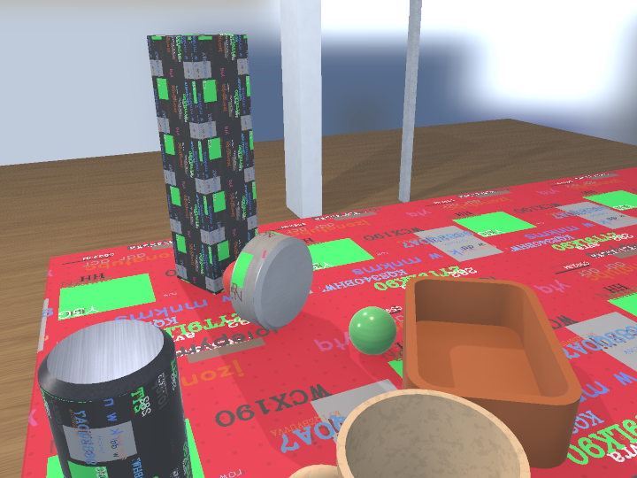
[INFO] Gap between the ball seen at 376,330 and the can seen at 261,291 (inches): 2.4 inches
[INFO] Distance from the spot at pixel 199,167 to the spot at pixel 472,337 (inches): 11.4 inches
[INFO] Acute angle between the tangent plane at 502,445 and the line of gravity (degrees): 2°
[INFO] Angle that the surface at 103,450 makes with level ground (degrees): 90°
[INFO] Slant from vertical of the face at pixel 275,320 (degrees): 0°
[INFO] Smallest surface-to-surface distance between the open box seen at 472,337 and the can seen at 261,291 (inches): 3.6 inches
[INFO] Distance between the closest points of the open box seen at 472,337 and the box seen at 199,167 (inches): 7.2 inches
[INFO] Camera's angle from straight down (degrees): 67°
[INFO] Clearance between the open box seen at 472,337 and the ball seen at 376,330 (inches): 0.2 inches
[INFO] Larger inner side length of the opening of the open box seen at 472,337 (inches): 5.8 inches
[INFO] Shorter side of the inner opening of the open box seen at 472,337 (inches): 3.6 inches
